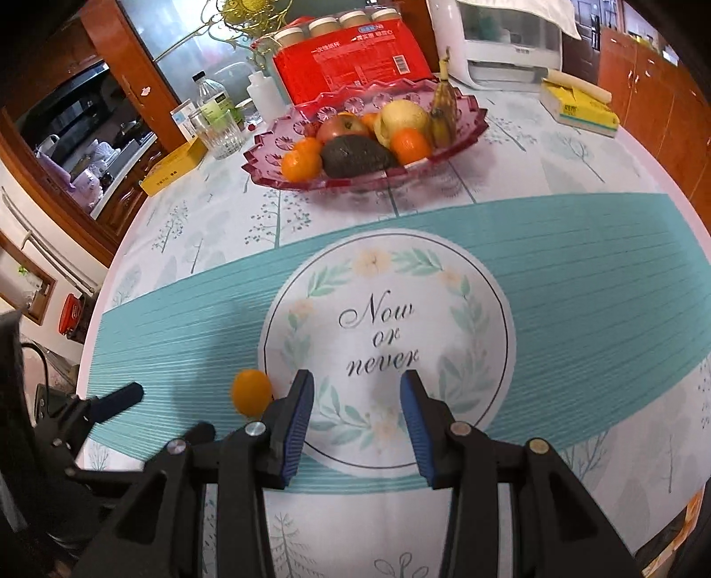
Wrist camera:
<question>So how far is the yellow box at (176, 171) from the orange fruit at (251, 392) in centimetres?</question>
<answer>59.6 centimeters.</answer>
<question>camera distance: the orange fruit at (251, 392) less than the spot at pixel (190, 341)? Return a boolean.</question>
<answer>True</answer>
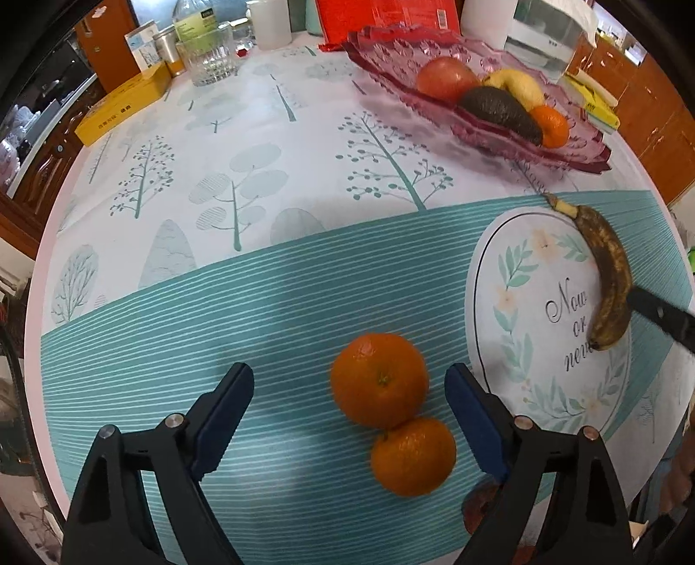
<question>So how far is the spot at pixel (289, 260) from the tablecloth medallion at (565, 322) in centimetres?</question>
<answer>20.3 centimeters.</answer>
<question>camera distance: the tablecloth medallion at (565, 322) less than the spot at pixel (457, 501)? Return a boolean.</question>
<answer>False</answer>
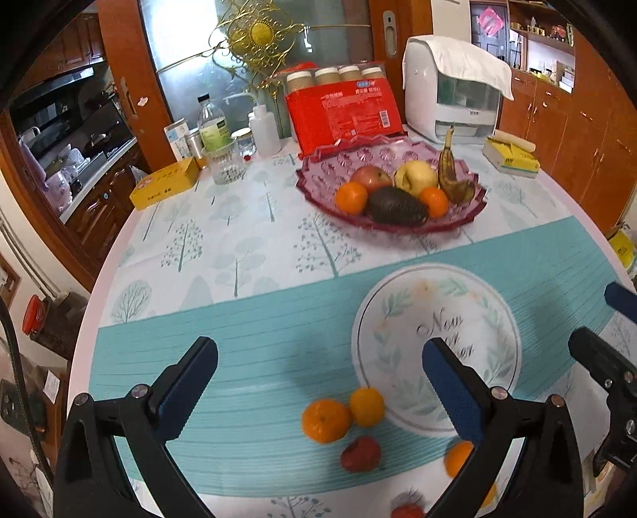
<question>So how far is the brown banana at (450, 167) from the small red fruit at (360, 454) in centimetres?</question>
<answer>37.8 centimeters.</answer>
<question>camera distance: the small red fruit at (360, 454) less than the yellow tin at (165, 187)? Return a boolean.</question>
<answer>True</answer>
